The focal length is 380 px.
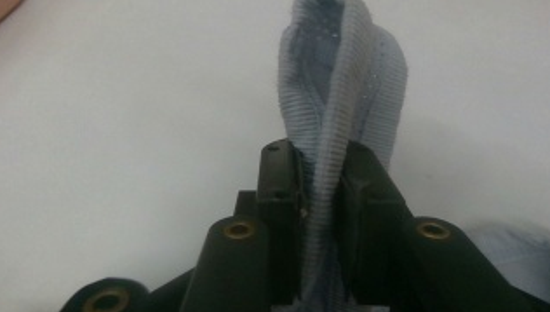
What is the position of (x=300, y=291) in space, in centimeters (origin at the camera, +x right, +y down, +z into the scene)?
(0.6, 3.0, 8.5)

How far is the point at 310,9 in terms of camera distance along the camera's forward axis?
0.351ft

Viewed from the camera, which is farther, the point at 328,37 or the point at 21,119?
the point at 21,119

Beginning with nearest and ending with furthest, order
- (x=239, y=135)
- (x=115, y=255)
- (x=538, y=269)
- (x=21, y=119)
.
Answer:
(x=538, y=269)
(x=115, y=255)
(x=239, y=135)
(x=21, y=119)

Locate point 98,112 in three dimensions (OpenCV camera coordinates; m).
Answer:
(-0.105, -0.026, 0.225)

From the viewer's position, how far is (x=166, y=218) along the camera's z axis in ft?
0.618

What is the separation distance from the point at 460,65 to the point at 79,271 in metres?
0.226

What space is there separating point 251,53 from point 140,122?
0.258 feet

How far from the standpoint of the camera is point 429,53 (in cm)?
21.7

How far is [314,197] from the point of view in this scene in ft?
0.300

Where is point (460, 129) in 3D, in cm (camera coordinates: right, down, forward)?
(9.5, -1.3, 19.2)

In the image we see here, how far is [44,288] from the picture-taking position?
0.588ft

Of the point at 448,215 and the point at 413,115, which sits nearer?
the point at 448,215

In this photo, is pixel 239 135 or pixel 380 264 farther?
pixel 239 135

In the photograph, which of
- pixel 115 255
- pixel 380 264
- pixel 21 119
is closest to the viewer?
pixel 380 264

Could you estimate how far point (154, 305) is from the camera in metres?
0.061

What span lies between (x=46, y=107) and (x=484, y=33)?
26.8 cm

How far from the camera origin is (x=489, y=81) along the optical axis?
0.204m

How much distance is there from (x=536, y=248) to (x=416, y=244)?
0.418ft

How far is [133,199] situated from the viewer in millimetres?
196

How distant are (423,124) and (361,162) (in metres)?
0.120

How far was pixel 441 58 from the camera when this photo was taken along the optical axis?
215mm
